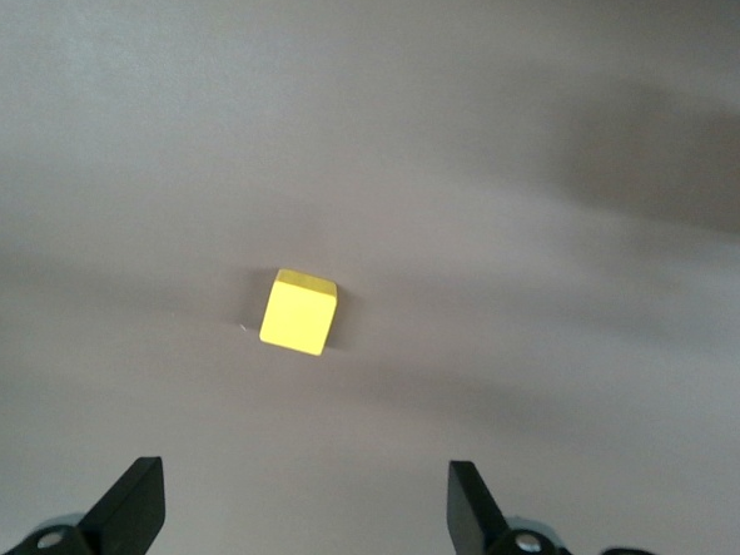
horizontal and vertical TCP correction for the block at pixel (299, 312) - 0.8in to the left, 0.9in up
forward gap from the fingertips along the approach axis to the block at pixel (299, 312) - 8.4in
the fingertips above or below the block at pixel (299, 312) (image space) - below
